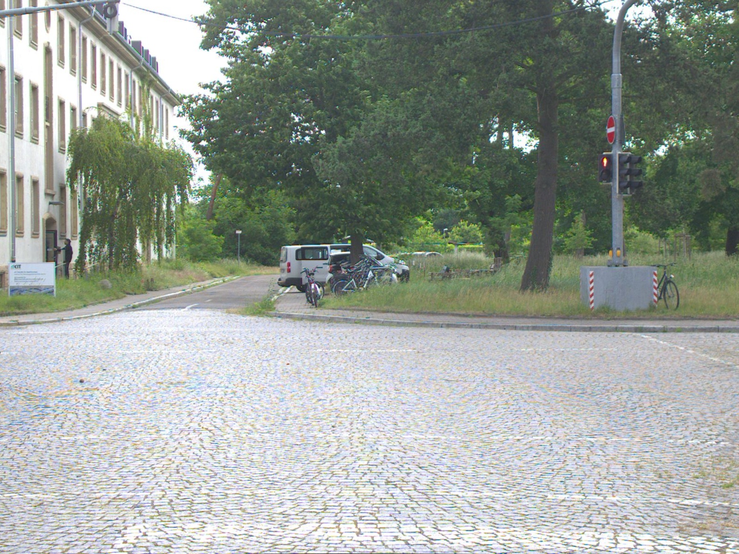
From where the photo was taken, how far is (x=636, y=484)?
10484 mm

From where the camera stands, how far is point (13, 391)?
17203 millimetres

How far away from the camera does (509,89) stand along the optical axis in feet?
118

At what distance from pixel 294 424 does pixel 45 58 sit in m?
46.7

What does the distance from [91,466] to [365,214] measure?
42.0m

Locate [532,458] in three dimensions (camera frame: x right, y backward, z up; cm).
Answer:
(119, -1153, -131)

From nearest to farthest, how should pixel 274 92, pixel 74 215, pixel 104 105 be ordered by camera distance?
1. pixel 274 92
2. pixel 74 215
3. pixel 104 105

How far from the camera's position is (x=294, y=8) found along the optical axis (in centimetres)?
5329

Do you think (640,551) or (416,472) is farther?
(416,472)

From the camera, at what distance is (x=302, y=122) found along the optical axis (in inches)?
2019

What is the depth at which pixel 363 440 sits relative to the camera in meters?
12.4

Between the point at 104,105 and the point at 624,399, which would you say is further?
the point at 104,105

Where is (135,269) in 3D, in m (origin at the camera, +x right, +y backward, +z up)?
(-9.63, -64.84, 0.28)

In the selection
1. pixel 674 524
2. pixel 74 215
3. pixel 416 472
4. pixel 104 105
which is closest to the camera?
pixel 674 524

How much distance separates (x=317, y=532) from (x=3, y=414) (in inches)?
278

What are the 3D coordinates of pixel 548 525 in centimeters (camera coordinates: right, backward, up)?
(100, -889, -138)

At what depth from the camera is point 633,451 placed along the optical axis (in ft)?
39.6

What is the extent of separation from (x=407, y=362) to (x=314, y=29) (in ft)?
107

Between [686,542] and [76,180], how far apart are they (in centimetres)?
5778

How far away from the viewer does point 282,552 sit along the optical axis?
791cm

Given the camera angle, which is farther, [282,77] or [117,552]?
[282,77]

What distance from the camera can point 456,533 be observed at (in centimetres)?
840

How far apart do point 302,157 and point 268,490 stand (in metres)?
42.9
